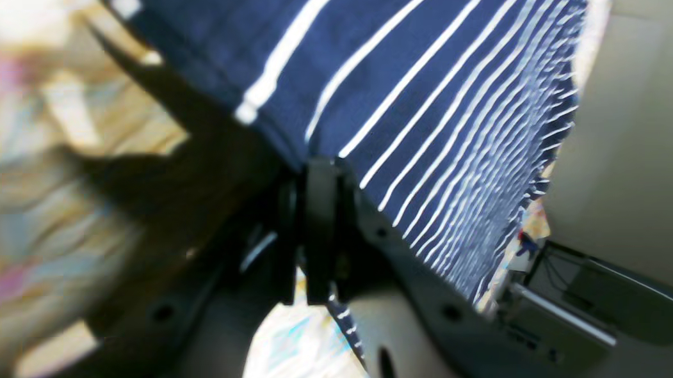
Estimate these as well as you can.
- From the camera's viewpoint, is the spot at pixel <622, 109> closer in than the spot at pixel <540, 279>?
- Yes
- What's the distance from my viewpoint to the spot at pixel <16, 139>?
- 0.063 meters
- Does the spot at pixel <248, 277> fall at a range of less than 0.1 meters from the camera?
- Yes
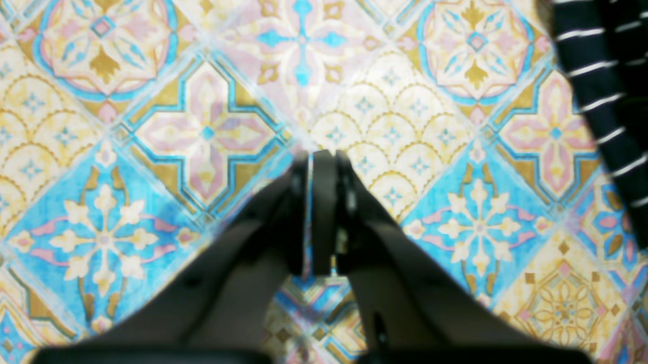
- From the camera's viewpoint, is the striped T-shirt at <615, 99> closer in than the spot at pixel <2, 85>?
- No
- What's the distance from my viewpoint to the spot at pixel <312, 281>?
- 0.192 meters
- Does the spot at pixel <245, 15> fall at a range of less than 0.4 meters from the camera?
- Yes
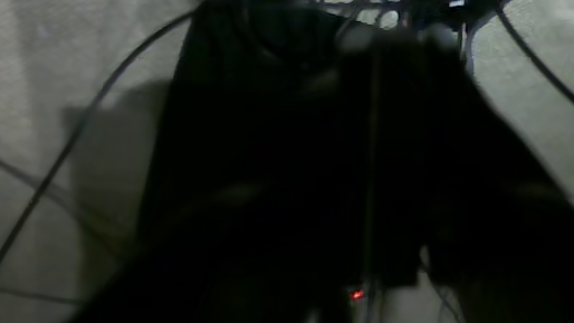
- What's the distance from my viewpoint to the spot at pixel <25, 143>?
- 0.779 meters
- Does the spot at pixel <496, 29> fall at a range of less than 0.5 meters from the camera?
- No
